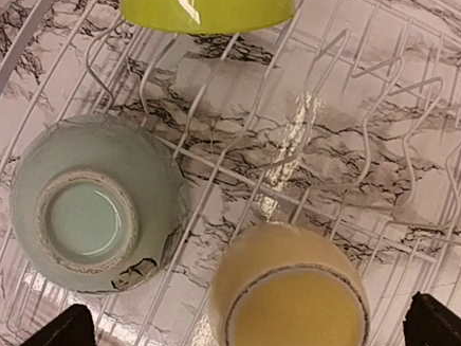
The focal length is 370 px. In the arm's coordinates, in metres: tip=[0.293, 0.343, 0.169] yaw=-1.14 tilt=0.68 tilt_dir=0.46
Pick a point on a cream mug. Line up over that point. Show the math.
Cream mug: at (287, 304)
Spot straight below the gripper: (248, 304)
Error right in the image ~ 0.014 m
Error up in the image ~ 0.000 m
Image right, in the arm's axes = (cos(yaw), sin(yaw)) = (cos(-1.14), sin(-1.14)) = (0.418, -0.909)
Image up, in the arm's axes = (-sin(yaw), cos(yaw)) = (0.909, 0.418)
Move = error right * image right + error up * image up = 0.014 * (0.418, -0.909) + 0.000 * (0.909, 0.418) = (0.006, -0.013) m
Target = tip + move = (0.293, 0.343) + (0.006, -0.013) = (0.299, 0.330) m
Distance to move = sqrt(0.006**2 + (-0.013)**2) = 0.014 m
Lined up before the move (within 0.02 m)? 0.014 < 0.02, so yes
